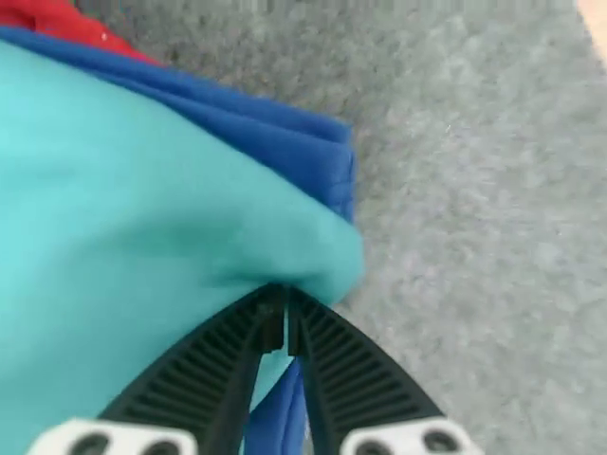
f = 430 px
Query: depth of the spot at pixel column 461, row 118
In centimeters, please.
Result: 19.3 cm
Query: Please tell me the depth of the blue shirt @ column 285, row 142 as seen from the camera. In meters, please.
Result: 0.138 m
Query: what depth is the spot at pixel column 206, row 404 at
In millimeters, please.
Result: 86 mm
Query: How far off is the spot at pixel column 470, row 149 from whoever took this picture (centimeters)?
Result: 19.4 cm
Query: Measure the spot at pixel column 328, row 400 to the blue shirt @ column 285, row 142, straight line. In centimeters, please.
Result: 8.2 cm
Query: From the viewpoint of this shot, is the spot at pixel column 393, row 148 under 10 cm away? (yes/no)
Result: No
